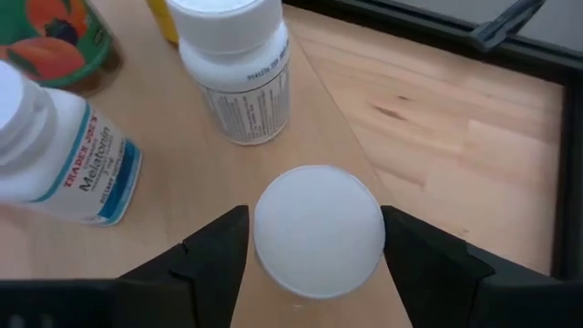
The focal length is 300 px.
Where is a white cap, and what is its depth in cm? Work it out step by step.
Position in the image: (319, 227)
Edges: (319, 166), (319, 298)
Span in the image = 298 - 166 = 132 px
Real span ≈ 4.4 cm
Depth = focal length * real span / span in the image = 300 * 4.4 / 132 = 10.0 cm
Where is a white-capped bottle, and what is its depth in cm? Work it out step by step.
Position in the image: (71, 159)
Edges: (44, 212), (75, 95)
Span in the image = sqrt((75 - 44)^2 + (212 - 95)^2) = 121 px
Real span ≈ 5.2 cm
Depth = focal length * real span / span in the image = 300 * 5.2 / 121 = 12.9 cm
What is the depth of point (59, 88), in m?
0.181
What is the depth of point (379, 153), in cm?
23.0
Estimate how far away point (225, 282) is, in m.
0.078
